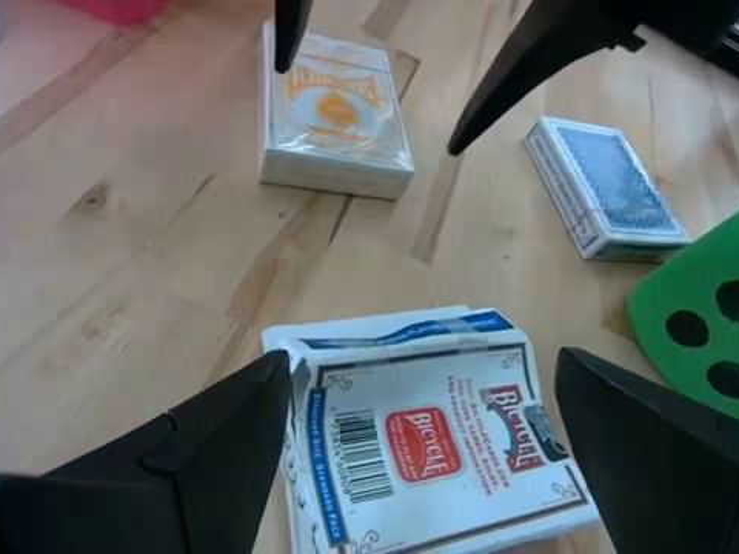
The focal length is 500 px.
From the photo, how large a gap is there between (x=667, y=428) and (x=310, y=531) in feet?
0.307

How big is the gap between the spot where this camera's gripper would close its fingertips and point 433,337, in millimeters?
55

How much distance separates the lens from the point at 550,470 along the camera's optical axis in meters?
0.158

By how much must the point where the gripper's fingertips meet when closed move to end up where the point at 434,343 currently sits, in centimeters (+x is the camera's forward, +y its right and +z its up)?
(5.2, 0.8, -0.1)

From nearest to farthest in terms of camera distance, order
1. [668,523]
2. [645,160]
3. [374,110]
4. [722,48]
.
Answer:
[668,523] → [374,110] → [645,160] → [722,48]

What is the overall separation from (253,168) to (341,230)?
4.7 centimetres

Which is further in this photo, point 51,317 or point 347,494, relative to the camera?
point 51,317

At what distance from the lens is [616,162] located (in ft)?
0.945

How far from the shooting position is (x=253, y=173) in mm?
216

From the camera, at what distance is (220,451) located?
71 millimetres

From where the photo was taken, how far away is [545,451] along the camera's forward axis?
162 mm

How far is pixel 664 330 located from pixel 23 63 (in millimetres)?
296

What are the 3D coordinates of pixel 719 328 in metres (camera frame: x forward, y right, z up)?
(0.200, 0.145, -0.021)

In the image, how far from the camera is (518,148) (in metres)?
0.296

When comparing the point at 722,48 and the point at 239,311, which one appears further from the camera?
the point at 722,48

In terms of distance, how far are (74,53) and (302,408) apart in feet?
0.626

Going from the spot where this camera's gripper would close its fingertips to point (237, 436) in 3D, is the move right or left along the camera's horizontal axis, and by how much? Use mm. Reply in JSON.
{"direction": "left", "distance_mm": 33}

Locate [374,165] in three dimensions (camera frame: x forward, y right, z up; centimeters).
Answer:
(21.5, 0.2, 4.8)

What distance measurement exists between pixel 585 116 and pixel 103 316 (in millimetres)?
330

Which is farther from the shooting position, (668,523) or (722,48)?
(722,48)

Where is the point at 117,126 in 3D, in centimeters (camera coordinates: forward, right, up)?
(20.5, -10.2, 6.1)

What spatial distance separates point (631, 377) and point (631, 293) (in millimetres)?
170

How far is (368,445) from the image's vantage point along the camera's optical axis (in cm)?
14.6

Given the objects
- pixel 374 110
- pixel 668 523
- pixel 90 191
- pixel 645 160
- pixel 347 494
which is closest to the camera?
pixel 668 523

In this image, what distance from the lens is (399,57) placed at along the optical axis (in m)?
0.308

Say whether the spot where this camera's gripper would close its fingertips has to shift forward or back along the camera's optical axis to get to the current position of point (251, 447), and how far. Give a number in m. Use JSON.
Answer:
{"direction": "back", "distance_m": 0.026}

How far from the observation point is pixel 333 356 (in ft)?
0.464
